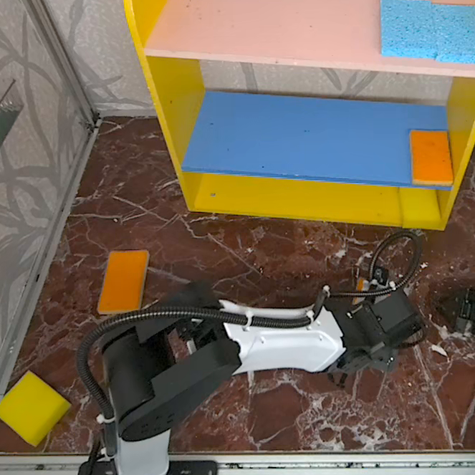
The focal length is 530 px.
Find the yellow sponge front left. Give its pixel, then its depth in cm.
(31, 407), 80.8 cm
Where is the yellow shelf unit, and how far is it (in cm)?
(359, 102), 123.6 cm
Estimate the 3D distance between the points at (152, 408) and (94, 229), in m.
0.67
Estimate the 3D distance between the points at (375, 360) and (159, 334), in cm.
41.1
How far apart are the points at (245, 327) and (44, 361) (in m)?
0.56
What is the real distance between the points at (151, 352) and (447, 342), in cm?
56.3
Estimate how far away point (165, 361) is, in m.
0.49
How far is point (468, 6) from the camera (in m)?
0.80
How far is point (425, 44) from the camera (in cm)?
73.9
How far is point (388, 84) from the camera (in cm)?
123.0
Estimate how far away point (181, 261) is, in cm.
99.7
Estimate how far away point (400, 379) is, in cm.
85.7
